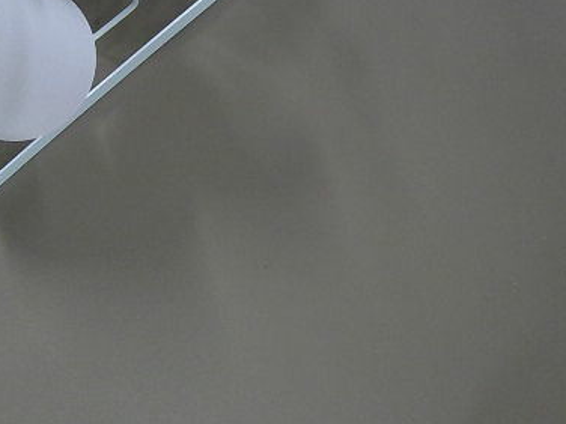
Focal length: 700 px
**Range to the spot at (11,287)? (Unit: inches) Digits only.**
16.1

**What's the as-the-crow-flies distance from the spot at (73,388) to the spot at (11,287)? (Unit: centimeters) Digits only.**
6.8

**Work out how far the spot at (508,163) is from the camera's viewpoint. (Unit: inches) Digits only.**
15.3

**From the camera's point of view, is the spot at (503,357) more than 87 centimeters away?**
No.

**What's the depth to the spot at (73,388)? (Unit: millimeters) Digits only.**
406

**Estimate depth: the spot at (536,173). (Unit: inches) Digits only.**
15.2

